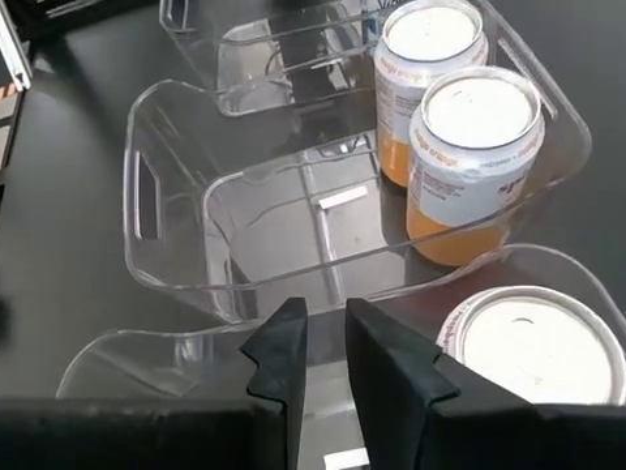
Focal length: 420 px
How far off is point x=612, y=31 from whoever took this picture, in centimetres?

38.4 cm

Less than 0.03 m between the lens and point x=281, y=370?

No

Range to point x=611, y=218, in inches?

11.9 in

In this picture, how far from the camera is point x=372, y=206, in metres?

0.339 m

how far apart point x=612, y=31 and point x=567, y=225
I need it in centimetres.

20.3 cm

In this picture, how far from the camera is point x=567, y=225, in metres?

0.306 m

